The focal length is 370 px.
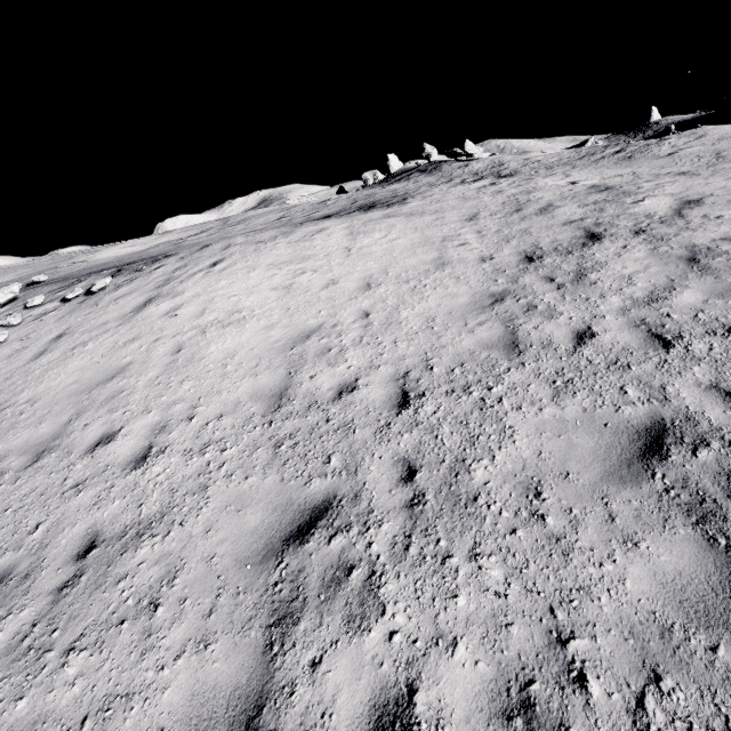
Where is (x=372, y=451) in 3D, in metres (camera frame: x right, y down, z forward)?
(0.10, 1.17, 4.95)

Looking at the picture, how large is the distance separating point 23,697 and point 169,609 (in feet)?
4.37

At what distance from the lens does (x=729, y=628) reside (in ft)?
9.18

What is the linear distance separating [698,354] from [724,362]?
301 mm

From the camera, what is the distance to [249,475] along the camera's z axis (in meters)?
5.02

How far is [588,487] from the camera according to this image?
396 cm

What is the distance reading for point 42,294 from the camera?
40.7ft

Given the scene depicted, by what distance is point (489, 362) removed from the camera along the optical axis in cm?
602

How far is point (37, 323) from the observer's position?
10.6 metres

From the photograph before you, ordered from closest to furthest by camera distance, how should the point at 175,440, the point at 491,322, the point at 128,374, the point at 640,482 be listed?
the point at 640,482 → the point at 175,440 → the point at 491,322 → the point at 128,374

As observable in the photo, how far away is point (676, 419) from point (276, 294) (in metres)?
8.24

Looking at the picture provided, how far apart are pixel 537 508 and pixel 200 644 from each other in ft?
11.8

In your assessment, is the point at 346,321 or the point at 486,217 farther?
the point at 486,217

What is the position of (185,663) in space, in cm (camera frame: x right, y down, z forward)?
(-165, 273, 335)

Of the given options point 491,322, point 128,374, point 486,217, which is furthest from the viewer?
point 486,217

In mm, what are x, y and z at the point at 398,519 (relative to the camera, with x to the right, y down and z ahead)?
(364, 1719, 4090)

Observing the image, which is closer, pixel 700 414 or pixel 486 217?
pixel 700 414

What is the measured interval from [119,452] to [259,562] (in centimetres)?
340

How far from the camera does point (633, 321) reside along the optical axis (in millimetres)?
6258

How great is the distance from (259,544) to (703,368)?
625cm

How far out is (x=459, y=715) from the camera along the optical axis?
2730 mm

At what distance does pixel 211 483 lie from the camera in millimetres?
5035

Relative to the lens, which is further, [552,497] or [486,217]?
[486,217]
